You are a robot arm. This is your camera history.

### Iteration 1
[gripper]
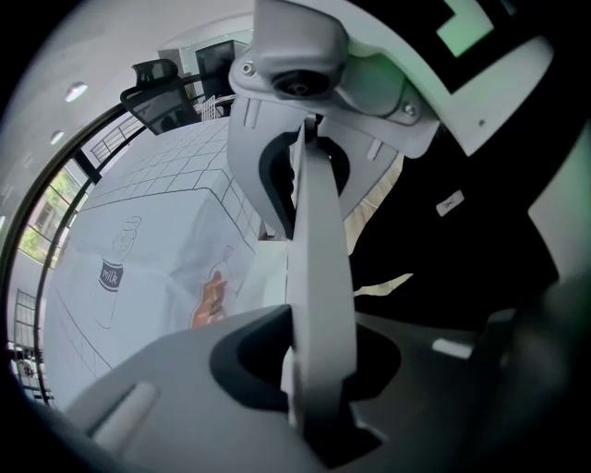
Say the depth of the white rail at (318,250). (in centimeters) 7.3 centimetres
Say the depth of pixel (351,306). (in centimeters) 5.7 centimetres
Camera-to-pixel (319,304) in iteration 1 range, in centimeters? 5.7 centimetres

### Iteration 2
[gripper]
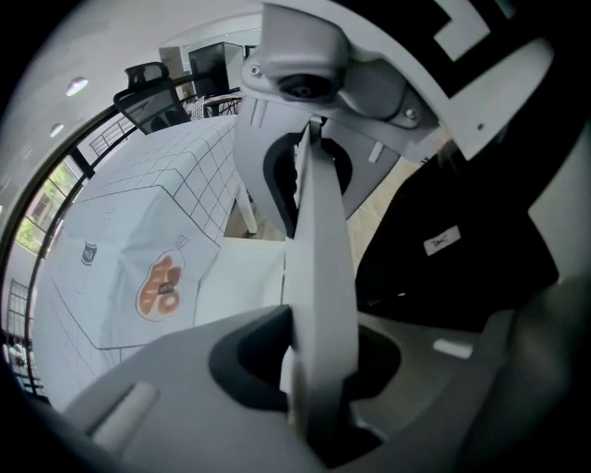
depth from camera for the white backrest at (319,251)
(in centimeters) 7.2 centimetres
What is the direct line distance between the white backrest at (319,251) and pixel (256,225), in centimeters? 99.1 centimetres
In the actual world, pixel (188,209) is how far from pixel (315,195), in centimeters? 31.5 centimetres
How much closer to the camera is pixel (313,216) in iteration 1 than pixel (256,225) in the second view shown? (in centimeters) 92.3 centimetres
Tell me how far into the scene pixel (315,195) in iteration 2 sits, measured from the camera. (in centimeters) 8.7 centimetres
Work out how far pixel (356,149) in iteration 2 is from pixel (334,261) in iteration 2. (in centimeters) 6.3 centimetres
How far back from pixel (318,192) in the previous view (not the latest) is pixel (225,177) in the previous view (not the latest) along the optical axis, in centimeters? 12.7 centimetres
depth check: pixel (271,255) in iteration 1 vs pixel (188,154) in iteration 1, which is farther pixel (271,255) in iteration 1
